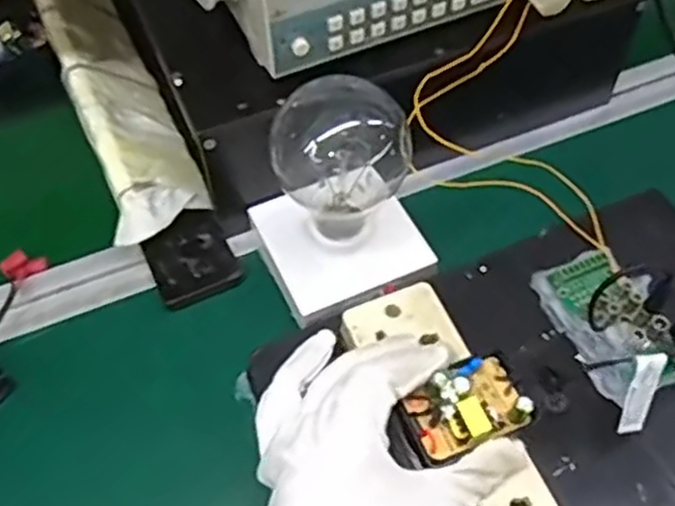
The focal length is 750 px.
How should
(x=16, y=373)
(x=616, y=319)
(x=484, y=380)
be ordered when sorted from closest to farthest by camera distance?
(x=484, y=380)
(x=616, y=319)
(x=16, y=373)

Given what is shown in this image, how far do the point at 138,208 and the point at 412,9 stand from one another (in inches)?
7.75

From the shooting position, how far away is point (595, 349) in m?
0.40

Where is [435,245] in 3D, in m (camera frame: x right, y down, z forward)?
(0.061, -0.004, 0.457)

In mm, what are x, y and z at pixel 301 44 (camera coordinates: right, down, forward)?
(-19, -110, 395)

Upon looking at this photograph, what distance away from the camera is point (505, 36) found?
1.468ft

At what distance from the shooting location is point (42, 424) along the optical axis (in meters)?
0.46

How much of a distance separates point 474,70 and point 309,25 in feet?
0.38

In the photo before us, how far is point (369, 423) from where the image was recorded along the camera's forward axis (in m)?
0.31

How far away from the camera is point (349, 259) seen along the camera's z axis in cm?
43.9

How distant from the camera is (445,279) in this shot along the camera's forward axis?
0.44 m

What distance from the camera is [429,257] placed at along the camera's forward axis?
442 millimetres

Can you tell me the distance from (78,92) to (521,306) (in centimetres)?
31.4

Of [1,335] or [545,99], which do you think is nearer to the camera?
[1,335]

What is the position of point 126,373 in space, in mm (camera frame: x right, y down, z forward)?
(-135, 77, 483)

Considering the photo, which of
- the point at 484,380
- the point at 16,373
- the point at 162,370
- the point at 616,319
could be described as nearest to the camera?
the point at 484,380

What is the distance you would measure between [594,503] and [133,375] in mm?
288

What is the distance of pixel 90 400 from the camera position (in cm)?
47.4

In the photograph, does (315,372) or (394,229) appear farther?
(394,229)

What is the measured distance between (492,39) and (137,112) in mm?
239

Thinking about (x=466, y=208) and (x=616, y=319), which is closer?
(x=616, y=319)

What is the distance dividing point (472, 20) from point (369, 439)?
0.26 metres

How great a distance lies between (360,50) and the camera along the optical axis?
1.375 ft
